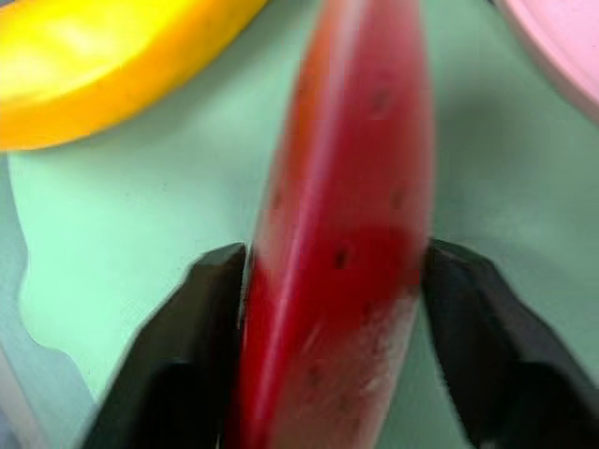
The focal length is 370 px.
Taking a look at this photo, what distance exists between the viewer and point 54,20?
0.10 metres

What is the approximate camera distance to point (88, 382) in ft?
0.41

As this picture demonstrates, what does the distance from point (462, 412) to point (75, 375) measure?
0.12m

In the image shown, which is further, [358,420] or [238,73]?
[238,73]

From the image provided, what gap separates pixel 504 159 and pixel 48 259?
0.15 metres

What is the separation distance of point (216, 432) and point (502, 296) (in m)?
0.06

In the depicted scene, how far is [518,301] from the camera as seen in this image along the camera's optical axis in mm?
67

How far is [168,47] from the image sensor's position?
0.10 metres

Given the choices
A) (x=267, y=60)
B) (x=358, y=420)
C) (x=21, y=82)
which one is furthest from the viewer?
(x=267, y=60)

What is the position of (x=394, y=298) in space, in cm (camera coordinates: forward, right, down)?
(8.0, 2.2, 1.6)

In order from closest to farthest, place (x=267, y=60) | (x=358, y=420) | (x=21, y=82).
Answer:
(x=358, y=420) < (x=21, y=82) < (x=267, y=60)

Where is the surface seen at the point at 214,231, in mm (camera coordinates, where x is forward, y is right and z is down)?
(119, -26, 2)

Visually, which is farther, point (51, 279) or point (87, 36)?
point (51, 279)

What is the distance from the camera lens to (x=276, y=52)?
120 millimetres

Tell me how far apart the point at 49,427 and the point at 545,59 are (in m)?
0.19

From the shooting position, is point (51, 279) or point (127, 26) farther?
point (51, 279)

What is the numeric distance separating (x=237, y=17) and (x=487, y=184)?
0.284 feet

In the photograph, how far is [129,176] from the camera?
128 millimetres

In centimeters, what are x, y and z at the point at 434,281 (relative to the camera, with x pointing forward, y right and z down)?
(8.1, 3.1, 1.2)

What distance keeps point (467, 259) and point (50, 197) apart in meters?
0.14

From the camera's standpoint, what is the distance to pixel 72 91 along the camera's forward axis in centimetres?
10.0

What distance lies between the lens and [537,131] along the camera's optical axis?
0.10 metres

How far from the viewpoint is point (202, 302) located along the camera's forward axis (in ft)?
0.22
